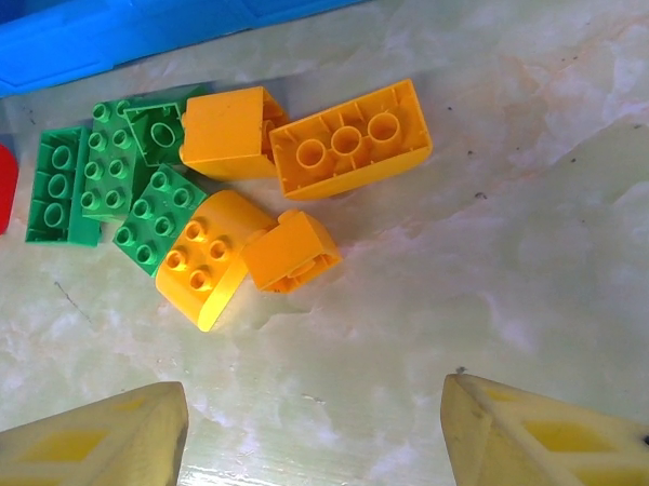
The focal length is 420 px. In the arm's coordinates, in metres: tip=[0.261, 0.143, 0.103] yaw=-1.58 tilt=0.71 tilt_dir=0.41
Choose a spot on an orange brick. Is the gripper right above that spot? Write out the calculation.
Orange brick: pixel (229, 124)
Spot straight below the gripper: (386, 360)
Offset right in the picture ≈ -0.056 m
Offset up in the picture ≈ 0.102 m
Picture right, in the arm's axes = (cos(yaw), sin(yaw)) = (cos(-1.58), sin(-1.58)) = (-0.009, -1.000)
Picture up, in the arm's axes = (-sin(yaw), cos(yaw)) = (1.000, -0.009)
Move = offset right × picture right + offset up × picture up = -0.056 × (-0.009, -1.000) + 0.102 × (1.000, -0.009) = (0.103, 0.055) m
Target = tip + move = (0.261, 0.143) + (0.103, 0.055) = (0.364, 0.198) m
Distance to move = √(0.103² + 0.055²) = 0.117 m
Lined up (within 0.02 m)? 0.117 ≥ 0.02, so no
